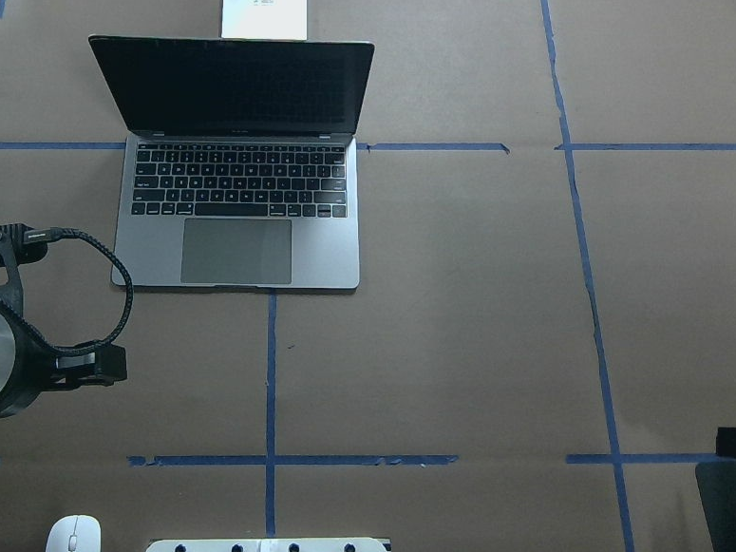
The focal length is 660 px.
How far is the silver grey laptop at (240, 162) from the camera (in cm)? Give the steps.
Edges: (123, 162), (358, 162)
Real size ≈ 31.3 cm
Size in the image = 358 - 123 = 235 px
Depth = focal length * real size / size in the image = 660 * 31.3 / 235 = 87.9 cm
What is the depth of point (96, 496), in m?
0.739
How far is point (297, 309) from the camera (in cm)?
81.9
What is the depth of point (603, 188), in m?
0.881
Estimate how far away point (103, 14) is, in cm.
97.3
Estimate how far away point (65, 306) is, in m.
0.819
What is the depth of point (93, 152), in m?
0.892
